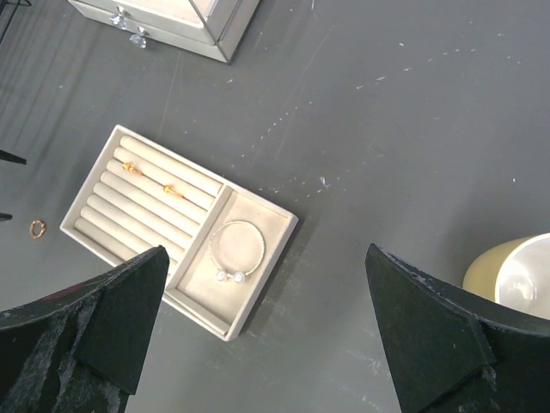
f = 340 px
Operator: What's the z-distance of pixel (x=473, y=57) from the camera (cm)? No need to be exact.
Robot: It's roughly 33cm from the lens.
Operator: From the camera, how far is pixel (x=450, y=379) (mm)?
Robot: Estimated at 81mm.
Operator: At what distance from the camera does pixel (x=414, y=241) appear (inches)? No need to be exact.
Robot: Roughly 12in from the viewpoint.
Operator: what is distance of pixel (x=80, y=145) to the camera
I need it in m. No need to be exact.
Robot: 0.42m or so.
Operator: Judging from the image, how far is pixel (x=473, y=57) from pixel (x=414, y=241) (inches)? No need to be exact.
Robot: My estimate is 8in.
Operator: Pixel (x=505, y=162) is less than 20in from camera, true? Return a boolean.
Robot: True
